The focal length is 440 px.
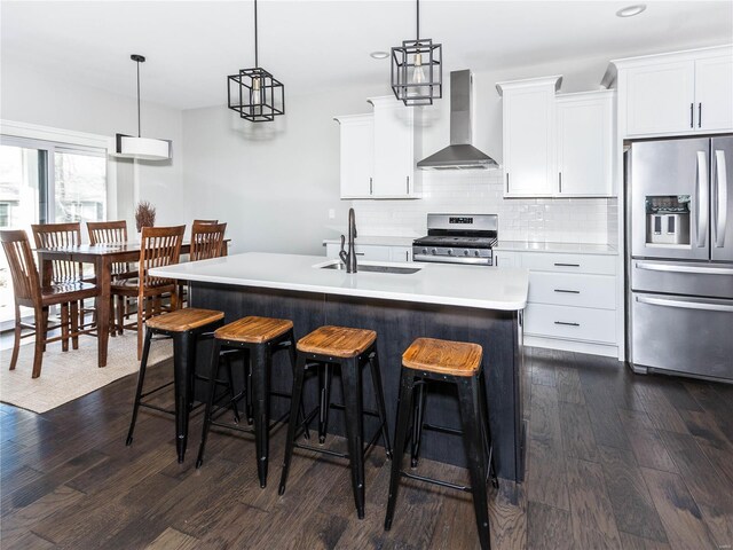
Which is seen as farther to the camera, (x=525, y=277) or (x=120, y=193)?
(x=120, y=193)

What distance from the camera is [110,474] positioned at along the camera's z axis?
2.10 m

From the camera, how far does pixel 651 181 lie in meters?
3.33

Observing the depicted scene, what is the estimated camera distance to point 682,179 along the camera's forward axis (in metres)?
3.23

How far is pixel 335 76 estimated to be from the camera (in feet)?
15.5

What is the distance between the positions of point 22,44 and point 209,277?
334 cm

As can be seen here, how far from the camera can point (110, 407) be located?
2.81m

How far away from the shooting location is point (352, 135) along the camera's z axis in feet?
15.8

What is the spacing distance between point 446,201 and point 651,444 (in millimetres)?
3003

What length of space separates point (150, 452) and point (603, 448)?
235 centimetres

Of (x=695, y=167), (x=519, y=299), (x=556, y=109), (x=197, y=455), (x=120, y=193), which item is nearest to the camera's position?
(x=519, y=299)

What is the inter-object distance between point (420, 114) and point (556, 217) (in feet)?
5.75

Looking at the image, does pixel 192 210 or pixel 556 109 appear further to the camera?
pixel 192 210

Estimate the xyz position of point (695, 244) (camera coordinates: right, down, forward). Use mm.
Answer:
(2380, -219, 3211)

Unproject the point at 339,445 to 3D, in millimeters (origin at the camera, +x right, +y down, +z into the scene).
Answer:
(-144, 908, 2371)

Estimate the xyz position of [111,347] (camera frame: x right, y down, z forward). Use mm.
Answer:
(-2291, 654, 3994)

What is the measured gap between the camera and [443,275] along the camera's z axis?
2.38m

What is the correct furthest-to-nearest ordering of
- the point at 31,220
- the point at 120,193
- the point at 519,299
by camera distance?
the point at 120,193
the point at 31,220
the point at 519,299

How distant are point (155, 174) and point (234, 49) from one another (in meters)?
2.60

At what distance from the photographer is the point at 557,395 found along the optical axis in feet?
9.77

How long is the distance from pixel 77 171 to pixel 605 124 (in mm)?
5511

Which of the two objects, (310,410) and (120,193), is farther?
(120,193)

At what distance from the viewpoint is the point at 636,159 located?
11.0 feet
